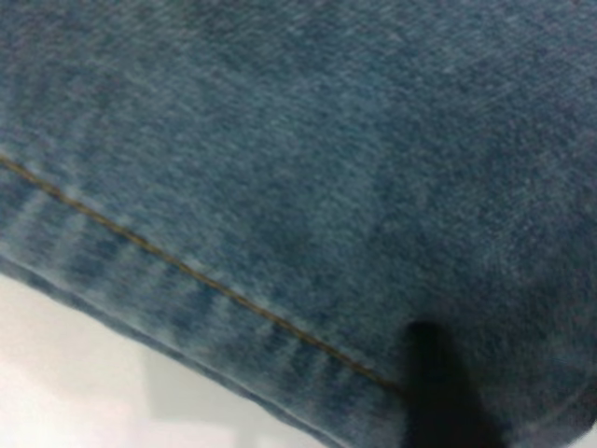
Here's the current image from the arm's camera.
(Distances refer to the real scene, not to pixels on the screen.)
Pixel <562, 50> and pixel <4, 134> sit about 0.11 m from each other.
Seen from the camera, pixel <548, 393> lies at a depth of 0.12 m.
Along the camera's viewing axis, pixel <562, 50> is 0.11 m out.
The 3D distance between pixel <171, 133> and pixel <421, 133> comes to 0.05 m.
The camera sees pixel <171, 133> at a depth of 0.12 m.
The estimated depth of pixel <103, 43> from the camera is 0.12 m.
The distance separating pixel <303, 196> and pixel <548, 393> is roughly 0.07 m.
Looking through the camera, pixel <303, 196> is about 0.12 m away.
